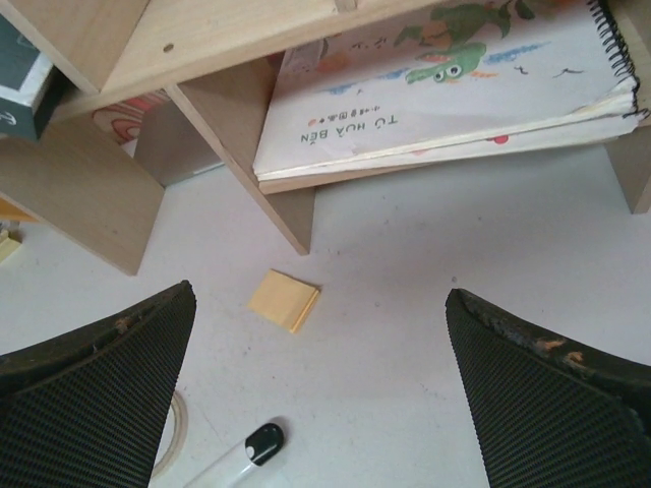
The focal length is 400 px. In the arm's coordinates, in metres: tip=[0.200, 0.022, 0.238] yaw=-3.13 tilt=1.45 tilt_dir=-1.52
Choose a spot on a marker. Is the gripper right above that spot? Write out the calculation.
Marker: at (262, 444)
Spot straight below the gripper: (418, 411)
Offset right in the image ≈ -0.133 m
Offset up in the image ≈ -0.023 m
Image right, in the arm's axes = (cos(yaw), sin(yaw)) = (cos(-3.13), sin(-3.13)) = (-1.000, -0.012)
Image up, in the arm's axes = (-sin(yaw), cos(yaw)) = (0.012, -1.000)
Move = offset right × image right + offset up × image up = -0.133 × (-1.000, -0.012) + (-0.023) × (0.012, -1.000) = (0.133, 0.025) m
New position = tip + move = (0.200, 0.022) + (0.133, 0.025) = (0.333, 0.047) m
Length of the move = √(0.133² + 0.025²) = 0.135 m
Lined up (within 0.02 m)? 0.135 ≥ 0.02, so no
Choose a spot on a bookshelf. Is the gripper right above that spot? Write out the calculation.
Bookshelf: at (199, 50)
Spot straight below the gripper: (418, 411)
Offset right in the image ≈ -0.079 m
Offset up in the image ≈ 0.179 m
Image right, in the arm's axes = (cos(yaw), sin(yaw)) = (cos(-3.13), sin(-3.13)) = (-1.000, -0.012)
Image up, in the arm's axes = (-sin(yaw), cos(yaw)) = (0.012, -1.000)
Move = offset right × image right + offset up × image up = -0.079 × (-1.000, -0.012) + 0.179 × (0.012, -1.000) = (0.081, -0.178) m
New position = tip + move = (0.200, 0.022) + (0.081, -0.178) = (0.281, -0.156) m
Length of the move = √(0.081² + (-0.178)²) = 0.196 m
Lined up (within 0.02 m)? 0.196 ≥ 0.02, so no
